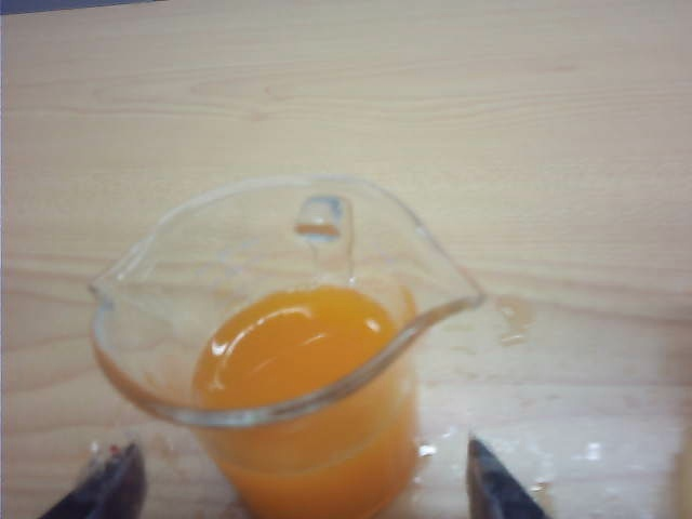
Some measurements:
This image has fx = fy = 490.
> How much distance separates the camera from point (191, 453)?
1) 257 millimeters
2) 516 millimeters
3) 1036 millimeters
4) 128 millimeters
4
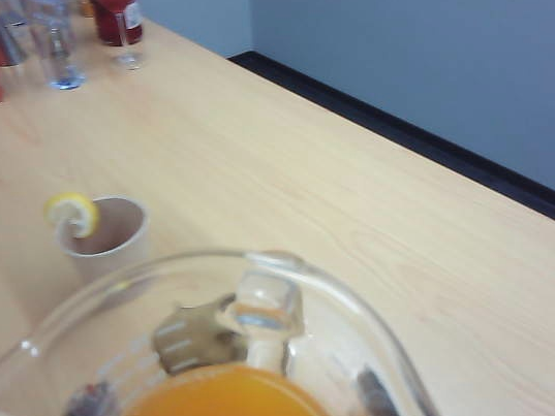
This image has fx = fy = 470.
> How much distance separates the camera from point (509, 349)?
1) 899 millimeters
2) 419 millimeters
2
